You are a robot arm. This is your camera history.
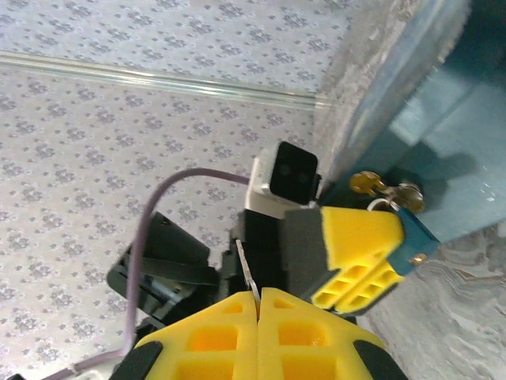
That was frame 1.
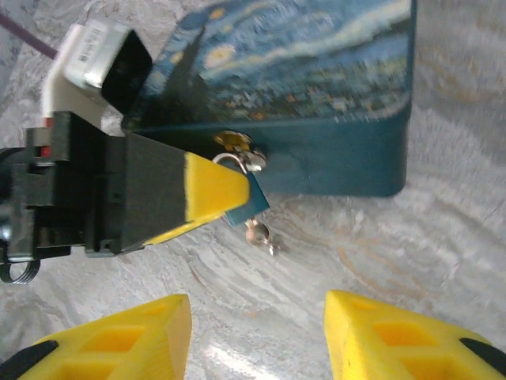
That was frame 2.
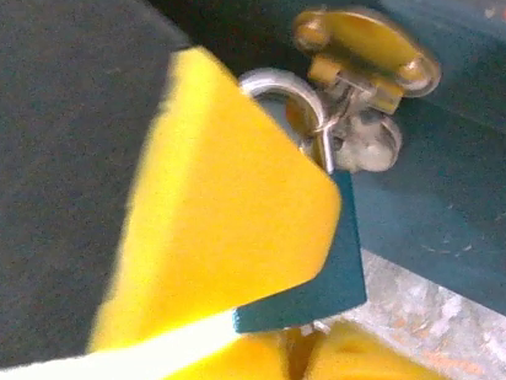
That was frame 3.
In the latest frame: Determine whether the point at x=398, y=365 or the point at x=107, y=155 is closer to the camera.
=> Of the point at x=107, y=155 and the point at x=398, y=365, the one nearer the lens is the point at x=107, y=155.
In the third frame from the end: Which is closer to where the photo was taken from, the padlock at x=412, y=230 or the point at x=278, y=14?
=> In the depth comparison of the padlock at x=412, y=230 and the point at x=278, y=14, the closer one is the padlock at x=412, y=230.
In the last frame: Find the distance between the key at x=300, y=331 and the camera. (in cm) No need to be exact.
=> Relative to the camera, the key at x=300, y=331 sits at a depth of 9 centimetres.
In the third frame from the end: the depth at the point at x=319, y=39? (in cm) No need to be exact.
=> The point at x=319, y=39 lies at roughly 66 centimetres from the camera.
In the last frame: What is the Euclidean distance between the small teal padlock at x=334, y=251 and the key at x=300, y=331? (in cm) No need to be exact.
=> The estimated distance from the key at x=300, y=331 to the small teal padlock at x=334, y=251 is 2 centimetres.
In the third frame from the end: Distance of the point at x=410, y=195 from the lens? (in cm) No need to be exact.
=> The photo places the point at x=410, y=195 at a depth of 16 centimetres.
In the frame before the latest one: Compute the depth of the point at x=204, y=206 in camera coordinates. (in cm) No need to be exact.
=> The estimated depth of the point at x=204, y=206 from the camera is 15 centimetres.
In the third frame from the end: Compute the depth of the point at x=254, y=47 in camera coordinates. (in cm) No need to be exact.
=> The z-distance from the camera to the point at x=254, y=47 is 71 centimetres.
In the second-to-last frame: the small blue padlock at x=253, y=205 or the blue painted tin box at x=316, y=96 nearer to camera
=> Measured from the camera, the closer of the small blue padlock at x=253, y=205 and the blue painted tin box at x=316, y=96 is the blue painted tin box.
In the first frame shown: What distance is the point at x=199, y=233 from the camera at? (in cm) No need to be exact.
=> The photo places the point at x=199, y=233 at a depth of 77 centimetres.
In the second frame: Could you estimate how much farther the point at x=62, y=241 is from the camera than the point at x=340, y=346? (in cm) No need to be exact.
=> Relative to the point at x=340, y=346, the point at x=62, y=241 is further back by 6 centimetres.
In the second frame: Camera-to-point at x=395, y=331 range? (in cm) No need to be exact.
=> The point at x=395, y=331 has a depth from the camera of 7 centimetres.
